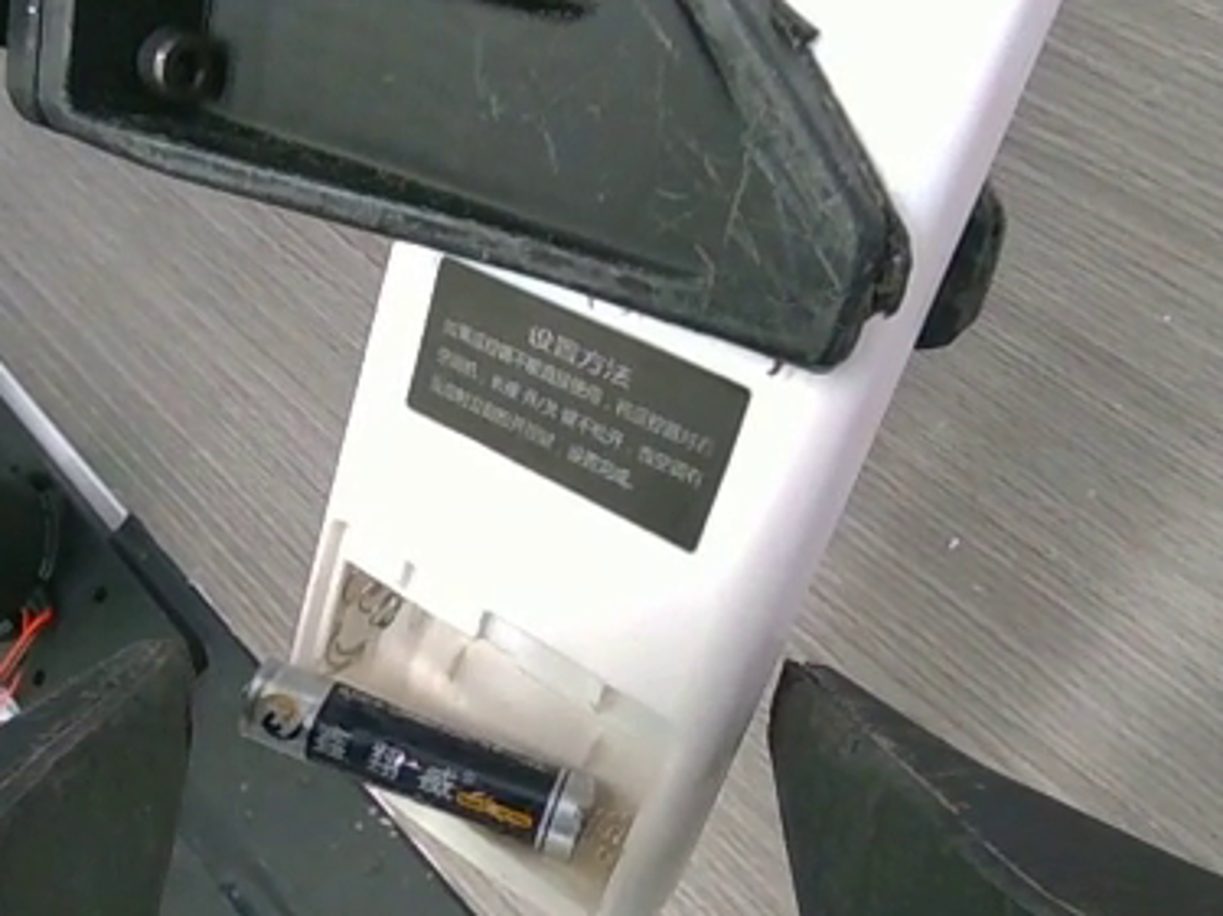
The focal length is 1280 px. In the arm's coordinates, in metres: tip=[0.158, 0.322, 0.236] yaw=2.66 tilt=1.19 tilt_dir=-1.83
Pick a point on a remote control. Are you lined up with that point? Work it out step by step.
Remote control: at (921, 76)
Where the gripper would land if it went straight down: (476, 684)
Gap right in the image ~ 0.060 m
Gap up in the image ~ 0.040 m
Image right, in the arm's axes = (cos(yaw), sin(yaw)) = (cos(2.66), sin(2.66)) = (-0.886, 0.463)
Image up, in the arm's axes = (-sin(yaw), cos(yaw)) = (-0.463, -0.886)
Move = gap right * image right + gap up * image up = 0.060 * (-0.886, 0.463) + 0.040 * (-0.463, -0.886) = (-0.072, -0.008) m
Goal = tip + move = (0.158, 0.322) + (-0.072, -0.008) = (0.086, 0.314) m
Distance to move = sqrt((-0.072)**2 + (-0.008)**2) = 0.072 m
Lined up (within 0.02 m)? 0.072 >= 0.02, so no
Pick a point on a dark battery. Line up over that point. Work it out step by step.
Dark battery: at (425, 767)
Where the gripper would land if it went straight down: (476, 684)
Gap right in the image ~ -0.004 m
Gap up in the image ~ -0.010 m
Image right, in the arm's axes = (cos(yaw), sin(yaw)) = (cos(2.66), sin(2.66)) = (-0.886, 0.463)
Image up, in the arm's axes = (-sin(yaw), cos(yaw)) = (-0.463, -0.886)
Move = gap right * image right + gap up * image up = -0.004 * (-0.886, 0.463) + (-0.010) * (-0.463, -0.886) = (0.008, 0.007) m
Goal = tip + move = (0.158, 0.322) + (0.008, 0.007) = (0.166, 0.329) m
Distance to move = sqrt(0.008**2 + 0.007**2) = 0.011 m
Lined up already (within 0.02 m)? 0.011 < 0.02, so yes
